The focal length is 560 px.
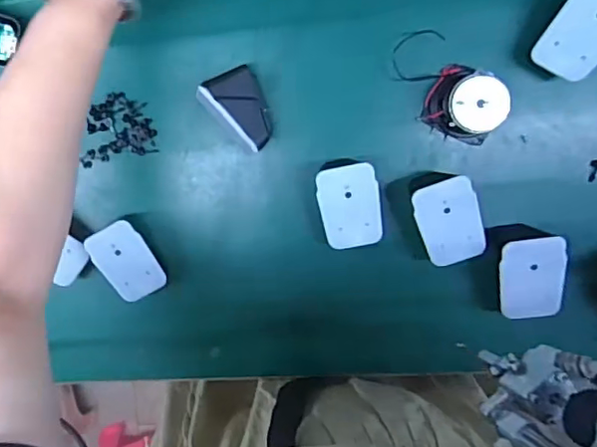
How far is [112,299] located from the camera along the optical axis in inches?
18.75

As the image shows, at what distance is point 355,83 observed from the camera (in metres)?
0.47

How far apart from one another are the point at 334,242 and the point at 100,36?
0.24m

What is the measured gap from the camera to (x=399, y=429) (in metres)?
0.40

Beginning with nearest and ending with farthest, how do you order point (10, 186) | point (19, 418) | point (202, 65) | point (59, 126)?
1. point (19, 418)
2. point (10, 186)
3. point (59, 126)
4. point (202, 65)

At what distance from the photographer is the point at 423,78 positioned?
46.6 cm

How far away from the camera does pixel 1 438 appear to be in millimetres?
206

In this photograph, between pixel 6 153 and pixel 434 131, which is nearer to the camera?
pixel 6 153

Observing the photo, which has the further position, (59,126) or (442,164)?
(442,164)

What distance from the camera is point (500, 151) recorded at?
18.98 inches

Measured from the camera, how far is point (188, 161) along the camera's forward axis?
468 mm

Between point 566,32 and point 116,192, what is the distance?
0.37 meters

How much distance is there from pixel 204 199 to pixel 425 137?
0.617ft

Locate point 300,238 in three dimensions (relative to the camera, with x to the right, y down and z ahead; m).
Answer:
(-0.003, 0.012, 0.505)

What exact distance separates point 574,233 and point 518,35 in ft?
0.54

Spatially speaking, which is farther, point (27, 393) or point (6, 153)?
point (6, 153)

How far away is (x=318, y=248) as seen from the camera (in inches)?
19.97

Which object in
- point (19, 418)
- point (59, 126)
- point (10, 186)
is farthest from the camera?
point (59, 126)

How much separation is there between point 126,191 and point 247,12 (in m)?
0.19

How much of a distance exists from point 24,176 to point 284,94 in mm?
254

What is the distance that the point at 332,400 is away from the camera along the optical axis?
1.494 ft

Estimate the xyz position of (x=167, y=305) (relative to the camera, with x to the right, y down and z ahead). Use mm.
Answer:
(-120, 73, 496)

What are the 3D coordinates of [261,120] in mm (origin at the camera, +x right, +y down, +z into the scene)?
(-31, -81, 432)
